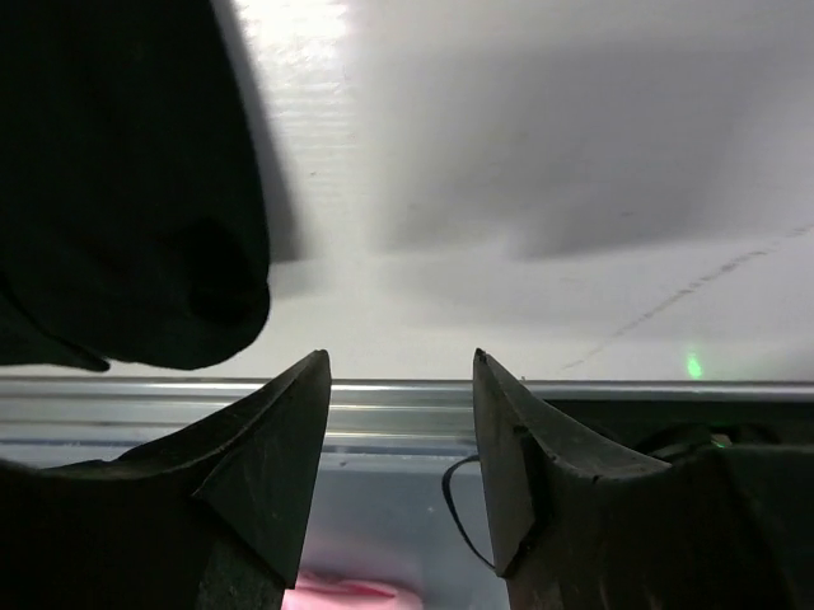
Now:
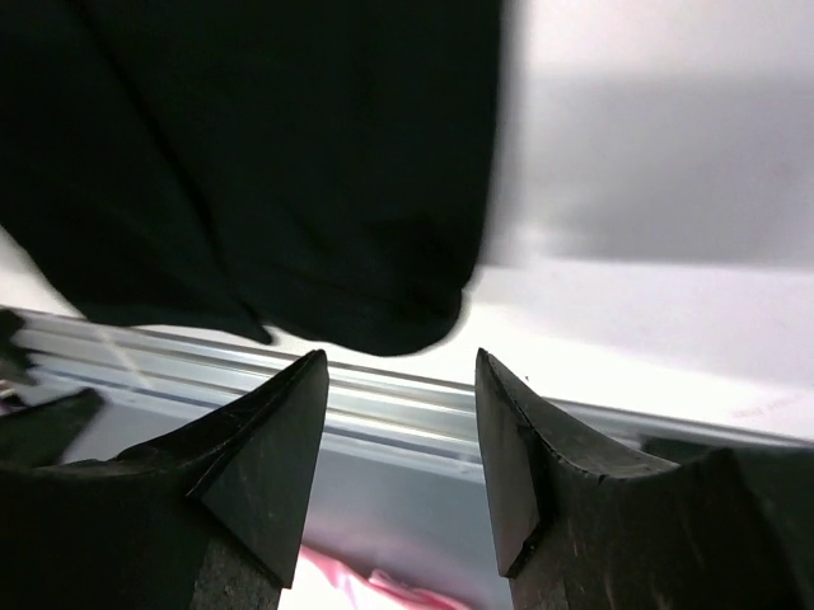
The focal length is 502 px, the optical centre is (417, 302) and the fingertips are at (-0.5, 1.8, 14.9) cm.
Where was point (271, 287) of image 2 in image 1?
[75, 314]
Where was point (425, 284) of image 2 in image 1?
[222, 288]
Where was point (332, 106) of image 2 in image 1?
[72, 119]
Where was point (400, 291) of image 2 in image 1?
[198, 298]
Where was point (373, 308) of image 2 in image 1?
[175, 319]
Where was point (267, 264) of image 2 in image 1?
[63, 291]
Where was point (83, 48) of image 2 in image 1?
out of view
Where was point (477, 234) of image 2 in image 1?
[264, 231]
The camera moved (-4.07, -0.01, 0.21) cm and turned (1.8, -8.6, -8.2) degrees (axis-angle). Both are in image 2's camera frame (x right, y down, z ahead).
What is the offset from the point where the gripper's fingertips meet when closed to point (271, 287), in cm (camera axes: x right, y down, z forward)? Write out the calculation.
Same point in image 1: (75, 314)
Lens distortion: small
Without the rotation = (75, 314) rotated by (-1.8, 8.6, 8.2) degrees = (176, 288)
Disparity in x = 176 - 271 = -95 px
Pixels from centre = 176 - 417 = -241 px
Depth = (focal length · move right - pixels from centre · move ahead) / disparity = (502 · (-4.07) - (-241) · 0.21) / (-95) = (-2043.14 - (-50.61)) / (-95) = -1992.53 / (-95) = 21.0 cm
Right of the camera = (x - centre x) · depth / focal length = (271 - 417) · 21.0 / 502 = -6.1 cm
Down from the camera = (y - centre y) · depth / focal length = (287 - 302) · 21.0 / 502 = -0.6 cm
From the fingertips = (right, down, depth) - fingertips = (-6.1, -0.6, 21.0) - (-0.5, 1.8, 14.9) = (-5.6, -2.4, 6.1) cm
Between the fingers? no
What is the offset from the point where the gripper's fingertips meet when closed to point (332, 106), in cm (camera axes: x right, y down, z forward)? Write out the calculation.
Same point in image 1: (72, 119)
Lens distortion: small
Without the rotation = (72, 119) rotated by (-1.8, 8.6, 8.2) degrees = (201, 113)
Disparity in x = 201 - 332 = -131 px
Pixels from centre = 201 - 417 = -216 px
Depth = (focal length · move right - pixels from centre · move ahead) / disparity = (502 · (-4.07) - (-216) · 0.21) / (-131) = (-2043.14 - (-45.36)) / (-131) = -1997.78 / (-131) = 15.3 cm
Right of the camera = (x - centre x) · depth / focal length = (332 - 417) · 15.3 / 502 = -2.6 cm
Down from the camera = (y - centre y) · depth / focal length = (106 - 302) · 15.3 / 502 = -6.0 cm
From the fingertips = (right, down, depth) - fingertips = (-2.6, -6.0, 15.3) - (-0.5, 1.8, 14.9) = (-2.1, -7.8, 0.4) cm
Between the fingers? no
